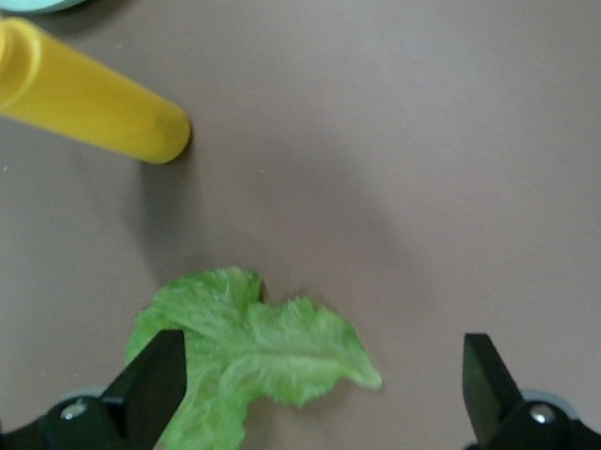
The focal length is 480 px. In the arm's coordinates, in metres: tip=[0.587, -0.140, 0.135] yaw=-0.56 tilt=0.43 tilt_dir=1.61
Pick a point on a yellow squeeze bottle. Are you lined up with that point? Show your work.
Yellow squeeze bottle: pixel (77, 97)
Where the gripper would land: (397, 316)
Gap right in the picture ≈ -0.153 m
Gap up in the picture ≈ 0.120 m
Picture right, in the arm's axes = (cos(yaw), sin(yaw)) = (cos(-0.56), sin(-0.56)) = (0.847, -0.531)
Picture up, in the arm's axes = (-sin(yaw), cos(yaw)) = (0.531, 0.847)
Move = gap right × picture right + gap up × picture up = -0.153 × (0.847, -0.531) + 0.120 × (0.531, 0.847) = (-0.066, 0.183) m
New position = tip + move = (0.587, -0.140) + (-0.066, 0.183) = (0.521, 0.043) m
Length of the move = √((-0.066)² + 0.183²) = 0.195 m
Lined up (within 0.02 m)? 0.195 ≥ 0.02, so no
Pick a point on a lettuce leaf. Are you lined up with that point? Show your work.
Lettuce leaf: pixel (251, 359)
Where the gripper would land: (397, 316)
Gap right in the picture ≈ -0.088 m
Gap up in the picture ≈ -0.024 m
Picture right, in the arm's axes = (cos(yaw), sin(yaw)) = (cos(-0.56), sin(-0.56)) = (0.847, -0.531)
Picture up, in the arm's axes = (-sin(yaw), cos(yaw)) = (0.531, 0.847)
Move = gap right × picture right + gap up × picture up = -0.088 × (0.847, -0.531) + (-0.024) × (0.531, 0.847) = (-0.087, 0.026) m
New position = tip + move = (0.587, -0.140) + (-0.087, 0.026) = (0.500, -0.114) m
Length of the move = √((-0.087)² + 0.026²) = 0.091 m
Lined up (within 0.02 m)? 0.091 ≥ 0.02, so no
